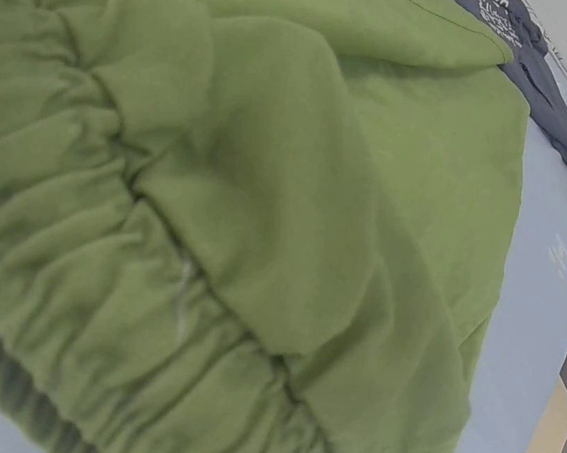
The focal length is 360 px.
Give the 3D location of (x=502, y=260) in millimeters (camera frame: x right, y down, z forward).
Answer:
(129, 18, 190)

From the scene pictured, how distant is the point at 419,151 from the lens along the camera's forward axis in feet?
0.66

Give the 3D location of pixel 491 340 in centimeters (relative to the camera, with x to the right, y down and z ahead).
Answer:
(11.6, 6.6, 17.7)

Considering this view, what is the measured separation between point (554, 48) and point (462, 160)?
777mm

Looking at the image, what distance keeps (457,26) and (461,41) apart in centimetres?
2.7

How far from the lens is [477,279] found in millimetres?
169

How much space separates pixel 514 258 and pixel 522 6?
60.1cm

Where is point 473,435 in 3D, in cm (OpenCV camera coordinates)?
(8.7, 10.5, 14.2)

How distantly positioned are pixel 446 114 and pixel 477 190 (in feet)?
0.23

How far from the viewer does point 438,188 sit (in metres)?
0.19

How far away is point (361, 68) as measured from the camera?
21.0cm

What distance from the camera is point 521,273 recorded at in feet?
0.73

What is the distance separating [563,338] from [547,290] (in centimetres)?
4.3

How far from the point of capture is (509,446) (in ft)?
0.48

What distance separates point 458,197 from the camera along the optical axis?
19.4 centimetres

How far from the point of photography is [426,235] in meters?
0.17

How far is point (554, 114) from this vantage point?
0.38 meters

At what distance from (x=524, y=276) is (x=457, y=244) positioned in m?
0.10
